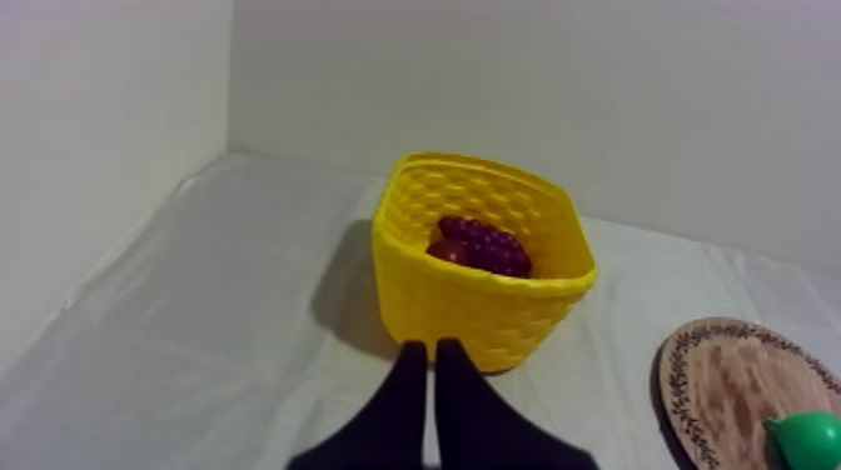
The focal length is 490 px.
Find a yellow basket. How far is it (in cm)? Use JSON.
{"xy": [444, 300], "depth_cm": 35.8}
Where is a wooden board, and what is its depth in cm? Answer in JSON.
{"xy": [740, 375], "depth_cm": 43.1}
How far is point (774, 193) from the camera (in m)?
0.65
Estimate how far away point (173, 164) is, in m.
0.56
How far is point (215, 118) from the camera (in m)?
0.65
